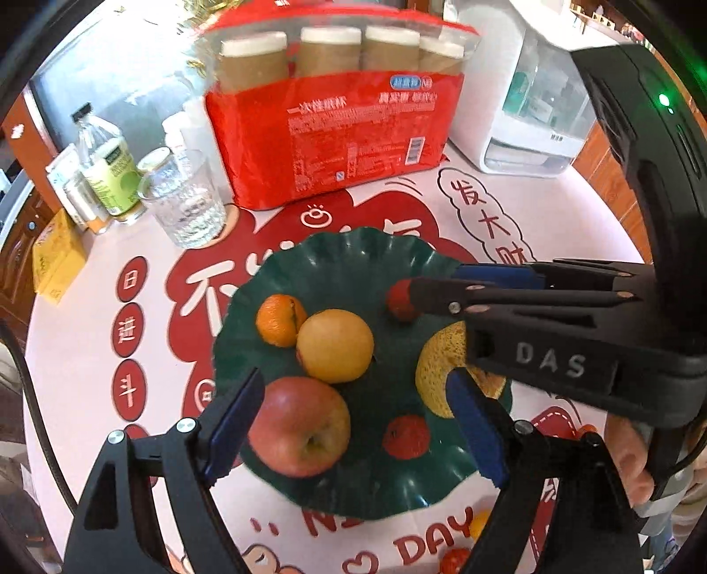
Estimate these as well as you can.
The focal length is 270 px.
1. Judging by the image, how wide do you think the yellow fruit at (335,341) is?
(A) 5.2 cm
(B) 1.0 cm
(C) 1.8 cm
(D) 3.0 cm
(A) 5.2 cm
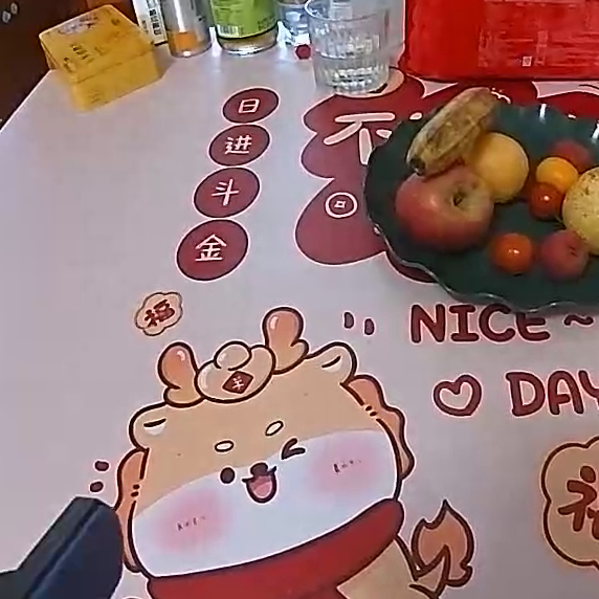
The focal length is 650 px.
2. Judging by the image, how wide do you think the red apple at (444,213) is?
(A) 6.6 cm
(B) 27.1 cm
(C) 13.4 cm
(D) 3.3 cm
(A) 6.6 cm
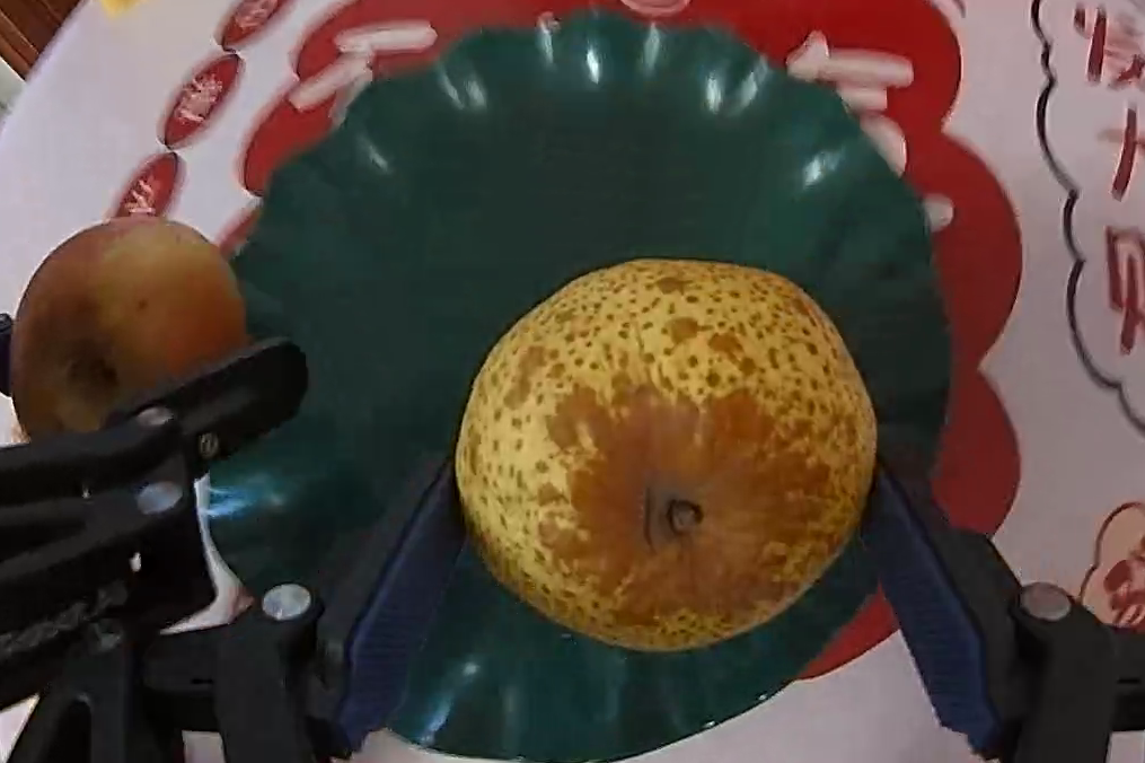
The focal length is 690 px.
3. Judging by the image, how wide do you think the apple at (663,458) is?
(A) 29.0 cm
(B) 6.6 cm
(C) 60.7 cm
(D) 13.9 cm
(B) 6.6 cm
